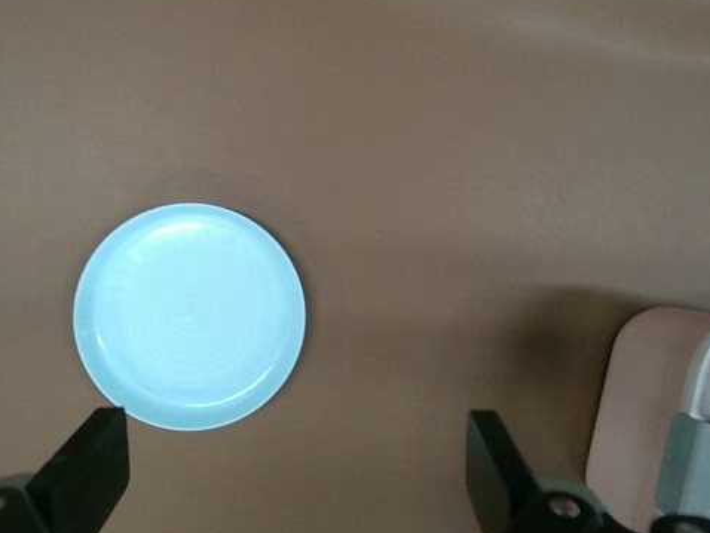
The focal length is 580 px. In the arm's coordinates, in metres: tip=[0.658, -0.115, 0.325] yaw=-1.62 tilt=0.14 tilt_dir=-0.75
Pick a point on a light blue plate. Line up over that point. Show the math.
Light blue plate: pixel (190, 300)
Where the gripper would land: (286, 307)
Offset right in the image: about -0.079 m
Offset up in the image: about 0.007 m
Image right, in the arm's axes = (cos(yaw), sin(yaw)) = (cos(-1.62), sin(-1.62)) = (-0.049, -0.999)
Image up, in the arm's axes = (-sin(yaw), cos(yaw)) = (0.999, -0.049)
Move = offset right * image right + offset up * image up = -0.079 * (-0.049, -0.999) + 0.007 * (0.999, -0.049) = (0.011, 0.079) m
New position = tip + move = (0.658, -0.115) + (0.011, 0.079) = (0.669, -0.036) m
Length of the move = sqrt(0.011^2 + 0.079^2) = 0.080 m
Lined up before moving (within 0.02 m)? 0.080 >= 0.02, so no
